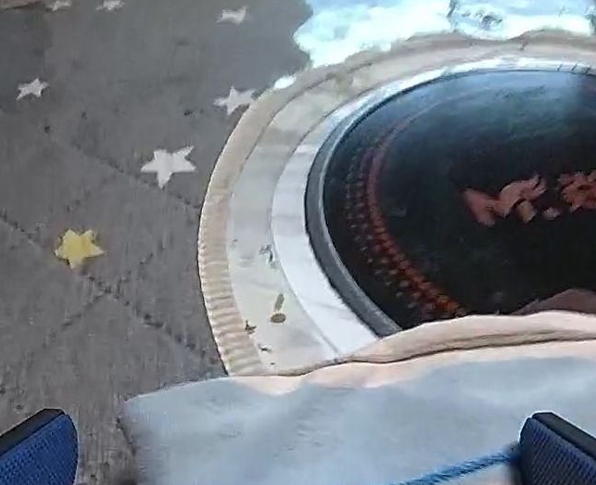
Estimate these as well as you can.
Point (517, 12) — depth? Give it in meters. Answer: ~0.407 m.
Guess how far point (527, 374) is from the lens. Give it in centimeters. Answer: ~17.7 cm.
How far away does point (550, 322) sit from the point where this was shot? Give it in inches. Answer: ~7.4 in.
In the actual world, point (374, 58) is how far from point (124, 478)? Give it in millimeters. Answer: ~266 mm.
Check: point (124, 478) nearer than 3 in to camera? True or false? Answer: False.
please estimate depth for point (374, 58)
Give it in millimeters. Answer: ~369 mm.
